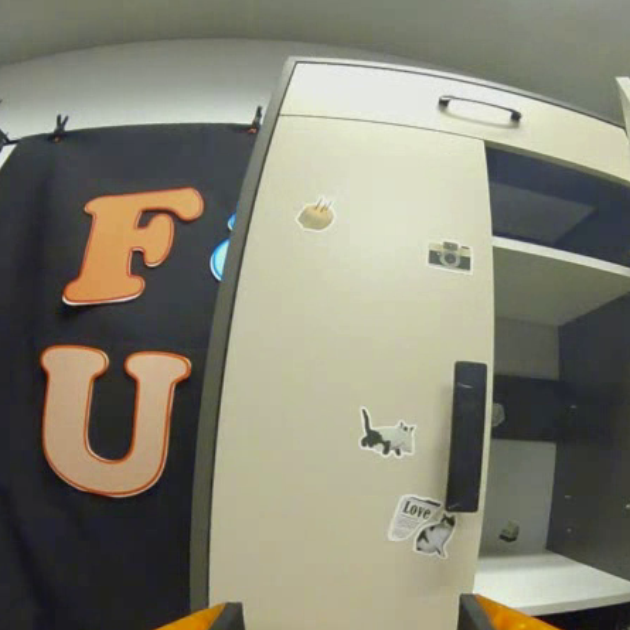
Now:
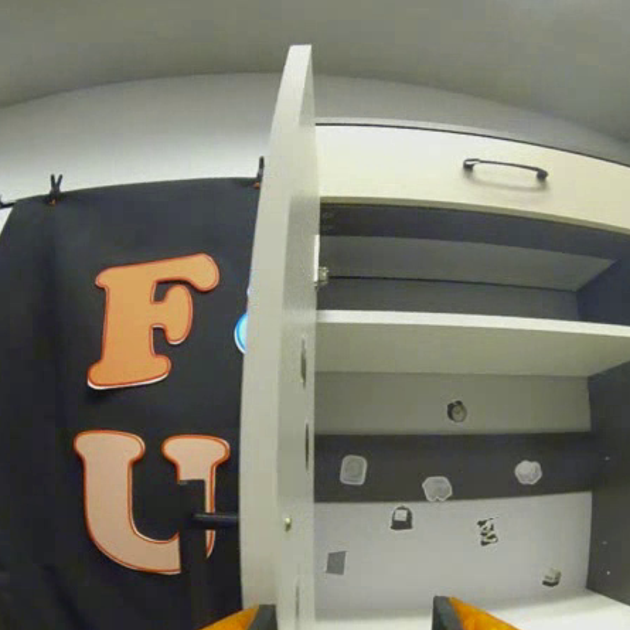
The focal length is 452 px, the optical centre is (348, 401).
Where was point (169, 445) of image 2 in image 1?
[132, 361]
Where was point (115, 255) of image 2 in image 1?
[106, 186]
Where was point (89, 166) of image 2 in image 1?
[94, 110]
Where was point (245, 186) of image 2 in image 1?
[240, 131]
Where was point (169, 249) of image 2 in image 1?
[158, 183]
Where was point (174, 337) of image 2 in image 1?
[152, 260]
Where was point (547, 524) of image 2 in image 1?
[509, 474]
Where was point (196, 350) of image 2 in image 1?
[171, 273]
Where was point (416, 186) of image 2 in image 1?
[388, 117]
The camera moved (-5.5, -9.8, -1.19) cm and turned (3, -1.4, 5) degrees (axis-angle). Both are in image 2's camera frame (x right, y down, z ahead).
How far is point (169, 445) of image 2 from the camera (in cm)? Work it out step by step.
Same point in image 1: (132, 361)
Lens distortion: too large to triangulate
Depth by eye: about 82.0 cm
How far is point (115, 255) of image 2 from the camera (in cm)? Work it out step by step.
Same point in image 1: (106, 186)
Lens distortion: too large to triangulate
Depth by eye: about 90.4 cm
